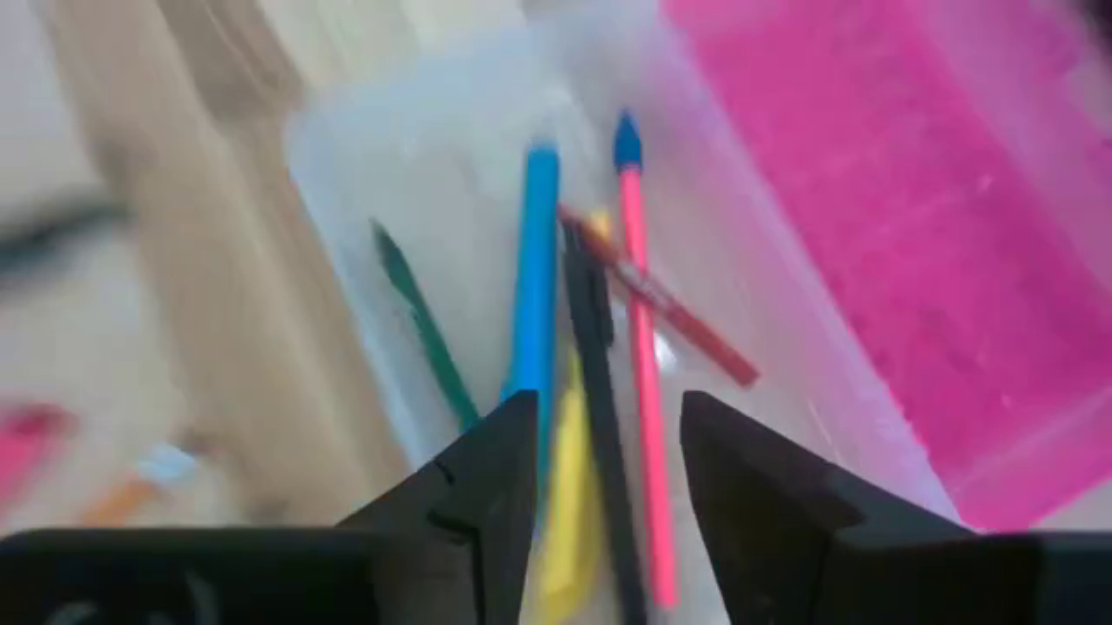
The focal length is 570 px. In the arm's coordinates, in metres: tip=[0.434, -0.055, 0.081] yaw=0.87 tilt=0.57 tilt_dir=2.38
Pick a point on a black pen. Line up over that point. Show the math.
Black pen: pixel (593, 382)
Spot straight below the gripper: (579, 422)
Gap right in the picture ≈ 0.005 m
Gap up in the picture ≈ 0.013 m
Picture right, in the arm's axes = (cos(yaw), sin(yaw)) = (cos(0.87), sin(0.87)) = (0.645, 0.764)
Picture up, in the arm's axes = (-sin(yaw), cos(yaw)) = (-0.764, 0.645)
Move = gap right · picture right + gap up · picture up = 0.005 · (0.645, 0.764) + 0.013 · (-0.764, 0.645) = (-0.007, 0.012) m
New position = tip + move = (0.434, -0.055) + (-0.007, 0.012) = (0.427, -0.043) m
Length of the move = √((-0.007)² + 0.012²) = 0.014 m
Lined up before moving (within 0.02 m)? 0.014 < 0.02, so yes
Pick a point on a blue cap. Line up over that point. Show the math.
Blue cap: pixel (628, 143)
Spot straight below the gripper: (579, 422)
Gap right in the picture ≈ 0.018 m
Gap up in the picture ≈ 0.101 m
Picture right, in the arm's axes = (cos(yaw), sin(yaw)) = (cos(0.87), sin(0.87)) = (0.645, 0.764)
Picture up, in the arm's axes = (-sin(yaw), cos(yaw)) = (-0.764, 0.645)
Move = gap right · picture right + gap up · picture up = 0.018 · (0.645, 0.764) + 0.101 · (-0.764, 0.645) = (-0.066, 0.079) m
New position = tip + move = (0.434, -0.055) + (-0.066, 0.079) = (0.368, 0.024) m
Length of the move = √((-0.066)² + 0.079²) = 0.103 m
Lined up before moving (within 0.02 m)? 0.103 ≥ 0.02, so no
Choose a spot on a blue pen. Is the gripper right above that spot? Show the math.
Blue pen: pixel (532, 261)
Spot straight below the gripper: (579, 422)
Gap right in the picture ≈ -0.016 m
Gap up in the picture ≈ 0.055 m
Picture right, in the arm's axes = (cos(yaw), sin(yaw)) = (cos(0.87), sin(0.87)) = (0.645, 0.764)
Picture up, in the arm's axes = (-sin(yaw), cos(yaw)) = (-0.764, 0.645)
Move = gap right · picture right + gap up · picture up = -0.016 · (0.645, 0.764) + 0.055 · (-0.764, 0.645) = (-0.052, 0.023) m
New position = tip + move = (0.434, -0.055) + (-0.052, 0.023) = (0.382, -0.032) m
Length of the move = √((-0.052)² + 0.023²) = 0.057 m
Lined up (within 0.02 m)? 0.057 ≥ 0.02, so no
